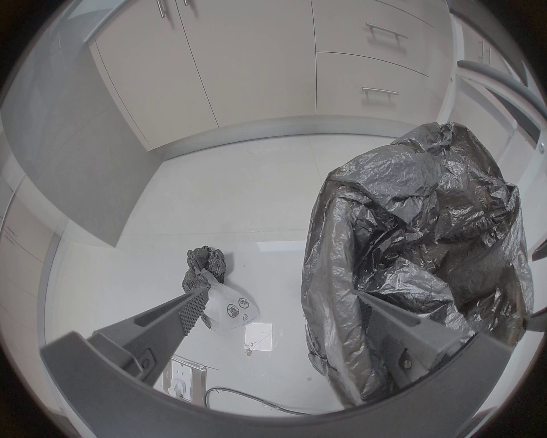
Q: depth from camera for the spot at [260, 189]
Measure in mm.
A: 442 millimetres.
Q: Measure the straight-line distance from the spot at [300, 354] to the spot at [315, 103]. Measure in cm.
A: 70.0 centimetres.
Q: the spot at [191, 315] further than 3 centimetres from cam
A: Yes.
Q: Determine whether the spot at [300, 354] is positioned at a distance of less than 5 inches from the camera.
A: No.
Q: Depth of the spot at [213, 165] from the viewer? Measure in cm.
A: 55.1 centimetres.
